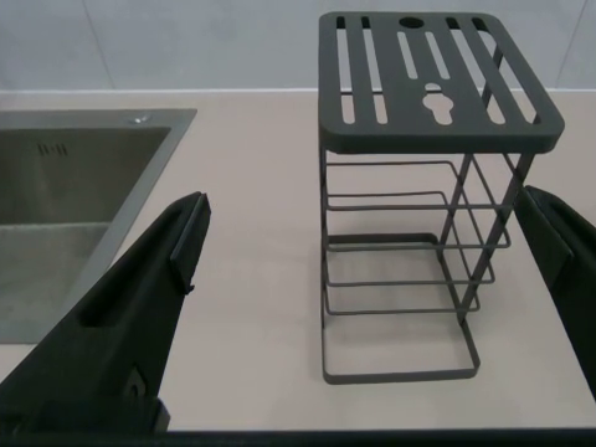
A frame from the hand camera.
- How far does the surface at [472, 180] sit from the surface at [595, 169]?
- 16.4cm
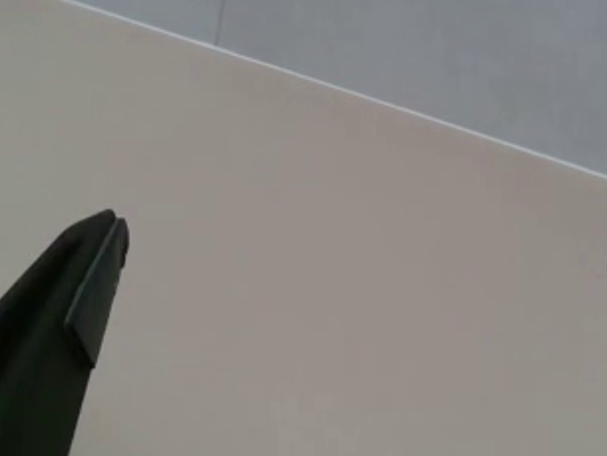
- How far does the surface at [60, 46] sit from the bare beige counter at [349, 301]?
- 32.5cm
